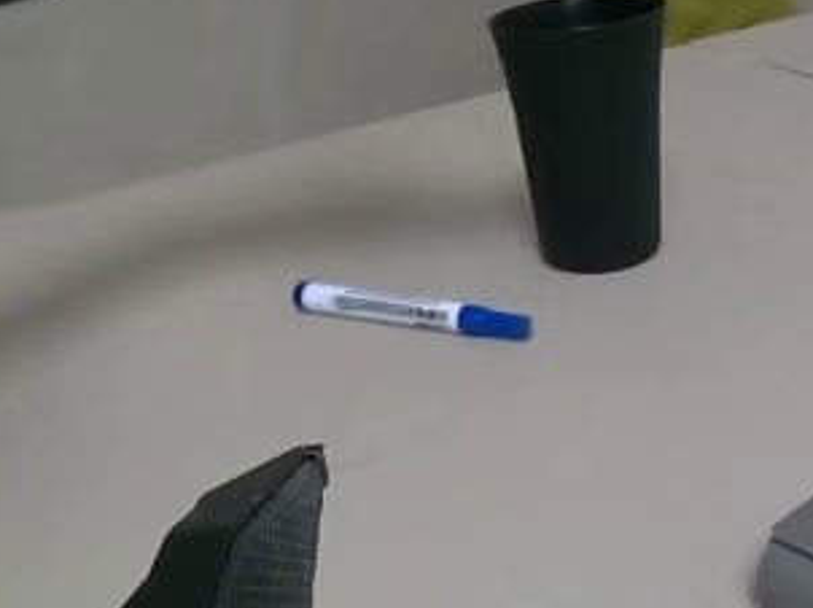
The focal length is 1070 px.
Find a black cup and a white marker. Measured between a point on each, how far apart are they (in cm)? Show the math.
Black cup: pixel (580, 57), depth: about 47.7 cm
White marker: pixel (324, 299), depth: about 52.4 cm
Difference across the image: about 16.2 cm
Depth difference = 52.4 - 47.7 = 4.7 cm
Total distance = sqrt(difference across the image^2 + depth difference^2) = sqrt(16.2^2 + 4.7^2) = 16.9 cm
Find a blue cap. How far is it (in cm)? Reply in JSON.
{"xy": [480, 321], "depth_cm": 48.5}
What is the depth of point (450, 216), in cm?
63.1
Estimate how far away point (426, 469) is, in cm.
40.2
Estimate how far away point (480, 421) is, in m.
0.428
